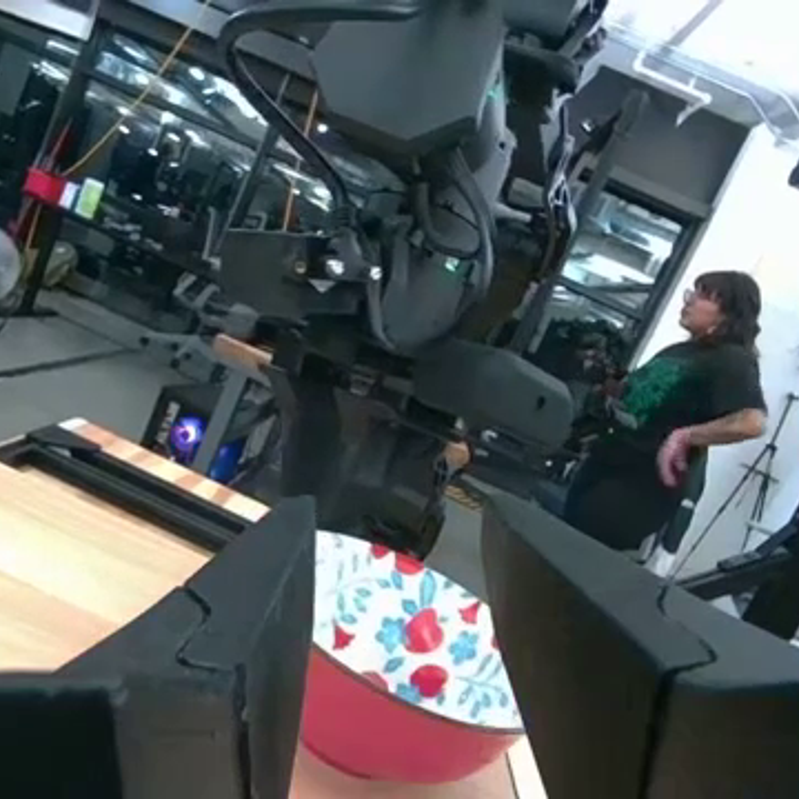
You're looking through the wrist camera. How would you move to aim straight at the glossy floral bowl located at (411, 720)?

Right by 0.011 m, then down by 0.107 m

